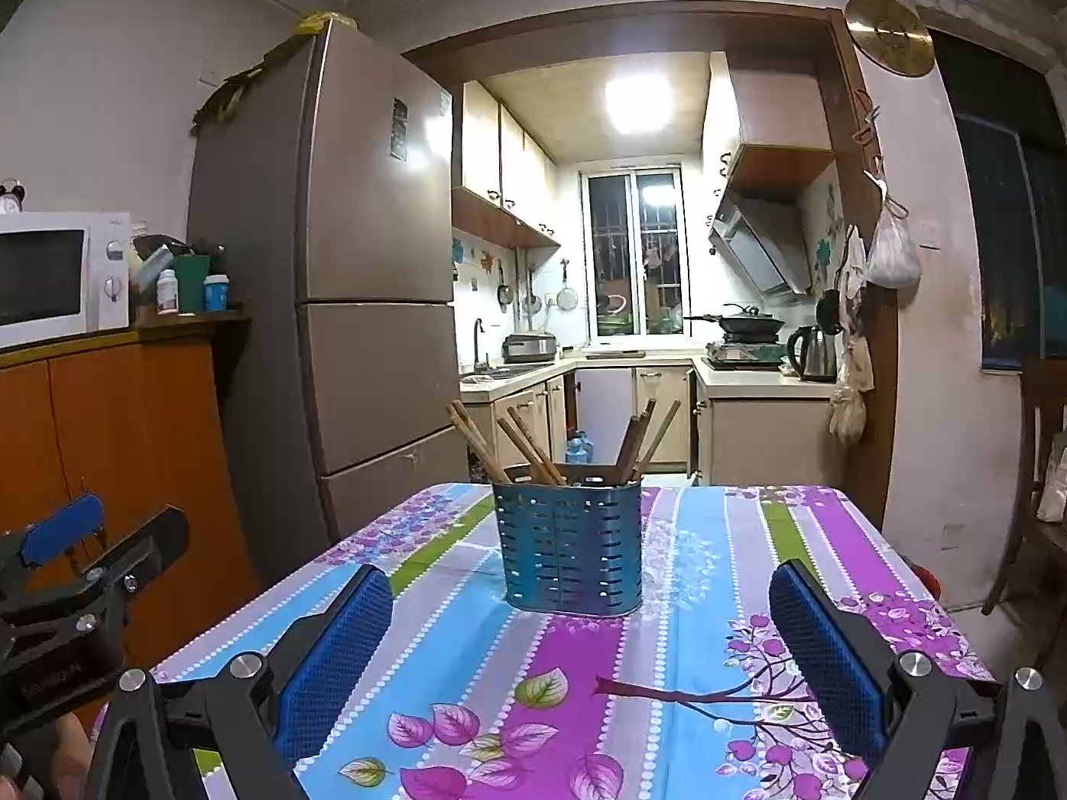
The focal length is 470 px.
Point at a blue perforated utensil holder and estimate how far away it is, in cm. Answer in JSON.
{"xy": [570, 542], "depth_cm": 43.6}
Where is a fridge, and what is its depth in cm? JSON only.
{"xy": [323, 184], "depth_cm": 76.2}
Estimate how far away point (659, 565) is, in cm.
53.4
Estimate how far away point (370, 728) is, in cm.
28.3
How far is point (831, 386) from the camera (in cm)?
147.6
